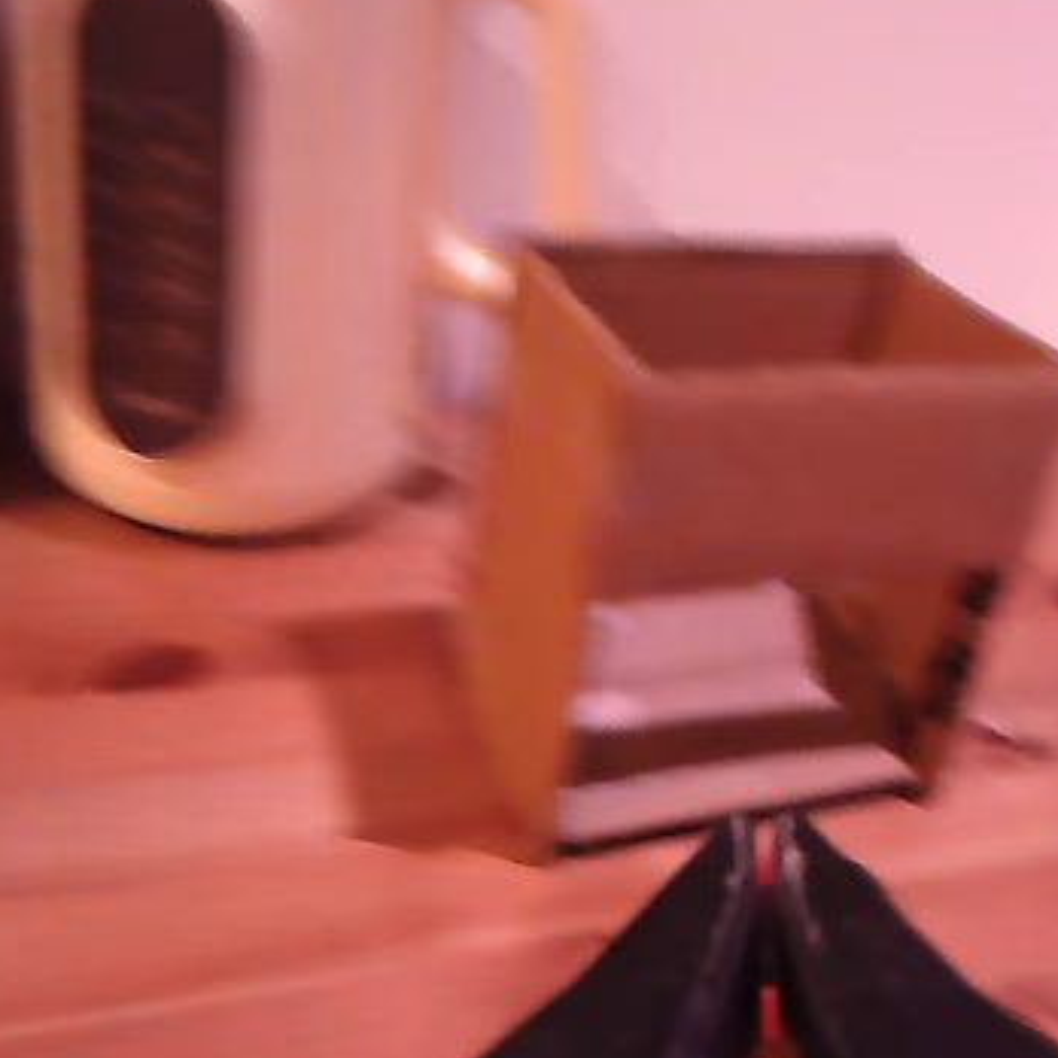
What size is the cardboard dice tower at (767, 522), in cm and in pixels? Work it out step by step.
Real size ≈ 19.8 cm
Edge pixels: (762, 808), (772, 251)
Size in the image = √((772 − 762)² + (808 − 251)²) = 557 px
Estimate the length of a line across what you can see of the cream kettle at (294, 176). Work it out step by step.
Real size ≈ 19.9 cm
Edge pixels: (23, 173), (589, 180)
Size in the image = √((589 − 23)² + (180 − 173)²) = 566 px
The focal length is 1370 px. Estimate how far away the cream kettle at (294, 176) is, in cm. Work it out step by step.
Depth = focal length × real size ÷ size in the image = 1370 × 19.9 ÷ 566 = 48.2 cm
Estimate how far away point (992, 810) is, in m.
0.506
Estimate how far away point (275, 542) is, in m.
0.580
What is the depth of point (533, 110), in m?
0.620
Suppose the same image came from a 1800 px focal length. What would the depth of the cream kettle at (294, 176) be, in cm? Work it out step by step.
Depth = focal length × real size ÷ size in the image = 1800 × 19.9 ÷ 566 = 63.3 cm
